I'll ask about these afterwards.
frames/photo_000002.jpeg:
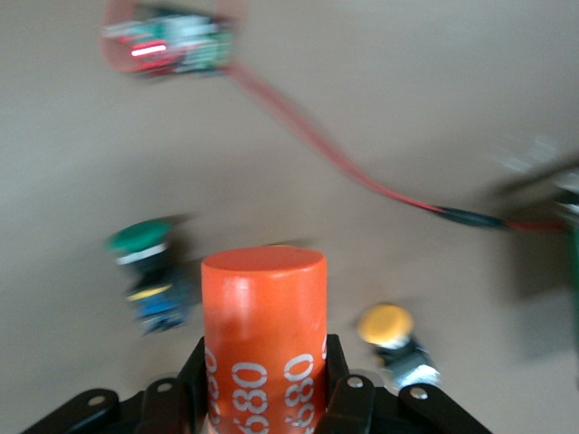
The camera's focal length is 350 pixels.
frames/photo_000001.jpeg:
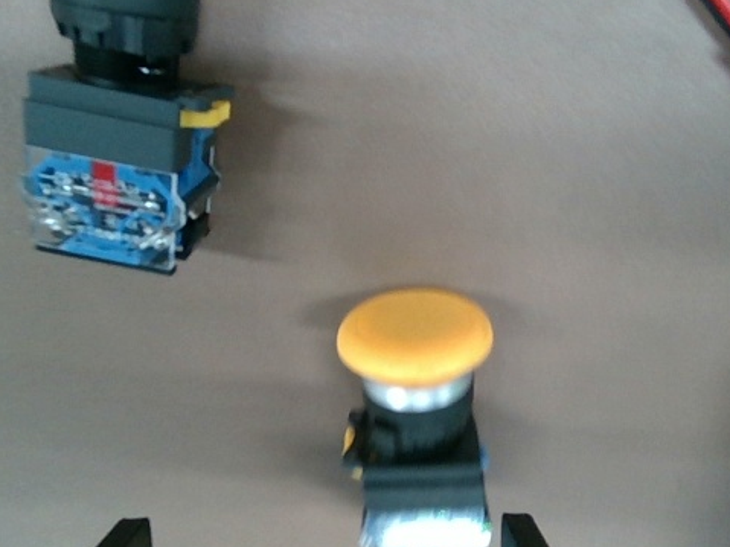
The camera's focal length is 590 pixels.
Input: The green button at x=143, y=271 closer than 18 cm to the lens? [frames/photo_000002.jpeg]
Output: No
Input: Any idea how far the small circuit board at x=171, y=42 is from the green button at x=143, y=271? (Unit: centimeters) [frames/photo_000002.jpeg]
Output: 15 cm
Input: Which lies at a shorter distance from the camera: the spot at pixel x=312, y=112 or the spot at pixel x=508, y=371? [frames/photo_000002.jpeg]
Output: The spot at pixel x=312, y=112
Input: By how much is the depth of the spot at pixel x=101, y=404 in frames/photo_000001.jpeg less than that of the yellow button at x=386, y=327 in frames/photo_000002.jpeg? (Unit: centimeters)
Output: 10 cm
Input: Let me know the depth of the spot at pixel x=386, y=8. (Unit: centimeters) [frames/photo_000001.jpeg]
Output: 14 cm
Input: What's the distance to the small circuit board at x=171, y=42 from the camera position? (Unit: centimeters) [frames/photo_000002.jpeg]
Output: 21 cm
